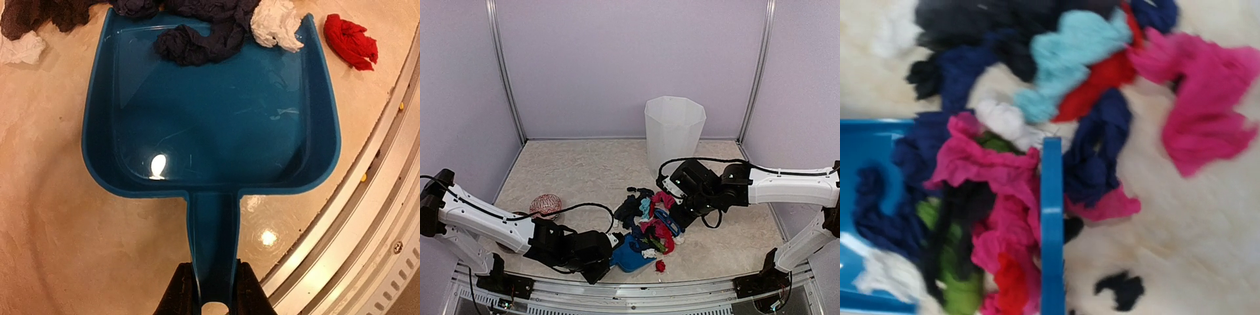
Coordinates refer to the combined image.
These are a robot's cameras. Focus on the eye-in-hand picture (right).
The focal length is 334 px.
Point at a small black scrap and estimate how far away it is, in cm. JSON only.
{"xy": [1118, 288], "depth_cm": 20.1}
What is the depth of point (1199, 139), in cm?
20.4
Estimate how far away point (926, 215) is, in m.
0.193
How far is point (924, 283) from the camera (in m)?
0.183
